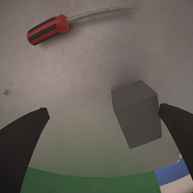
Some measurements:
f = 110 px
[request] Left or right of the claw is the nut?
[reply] Confirmed: left.
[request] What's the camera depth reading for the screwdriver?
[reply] Somewhere near 9.0 cm.
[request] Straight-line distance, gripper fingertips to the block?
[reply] About 3.5 cm.
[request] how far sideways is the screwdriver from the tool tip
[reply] 4.3 cm to the left, roughly.
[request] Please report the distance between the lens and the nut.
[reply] I'd estimate 13.6 cm.
